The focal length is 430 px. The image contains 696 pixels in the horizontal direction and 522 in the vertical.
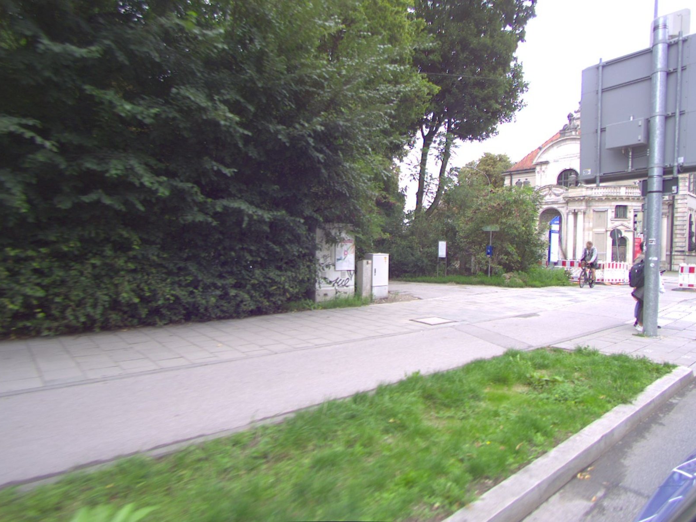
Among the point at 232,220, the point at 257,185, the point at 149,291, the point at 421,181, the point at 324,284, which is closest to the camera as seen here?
the point at 149,291

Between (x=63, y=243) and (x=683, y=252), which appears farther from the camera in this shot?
(x=683, y=252)

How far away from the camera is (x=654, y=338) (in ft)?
24.4

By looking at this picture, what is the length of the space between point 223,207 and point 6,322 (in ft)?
11.0

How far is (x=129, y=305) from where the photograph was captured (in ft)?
22.4

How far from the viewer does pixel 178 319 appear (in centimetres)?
743

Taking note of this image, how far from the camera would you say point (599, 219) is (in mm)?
43900

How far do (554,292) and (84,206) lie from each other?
13.3 metres

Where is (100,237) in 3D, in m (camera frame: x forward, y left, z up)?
(6.57, 3.81, 0.34)

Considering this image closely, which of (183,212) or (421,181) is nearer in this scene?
(183,212)

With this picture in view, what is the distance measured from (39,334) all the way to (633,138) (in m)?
10.4

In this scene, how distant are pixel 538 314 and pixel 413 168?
13688 mm

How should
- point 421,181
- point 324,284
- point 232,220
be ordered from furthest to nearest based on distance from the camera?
1. point 421,181
2. point 324,284
3. point 232,220

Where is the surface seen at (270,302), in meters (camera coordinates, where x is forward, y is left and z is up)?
(8.53, 1.54, -0.80)

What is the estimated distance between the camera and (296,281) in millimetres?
8622

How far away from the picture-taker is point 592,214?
4413cm

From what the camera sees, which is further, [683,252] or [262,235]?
[683,252]

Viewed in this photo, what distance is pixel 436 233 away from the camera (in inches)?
834

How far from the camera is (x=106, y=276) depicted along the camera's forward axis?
21.1 feet

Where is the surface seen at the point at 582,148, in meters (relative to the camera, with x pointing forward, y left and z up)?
(9.24, -4.97, 2.31)

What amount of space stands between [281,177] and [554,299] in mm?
8382

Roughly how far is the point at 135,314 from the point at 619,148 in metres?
9.38

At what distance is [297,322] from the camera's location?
7586 mm
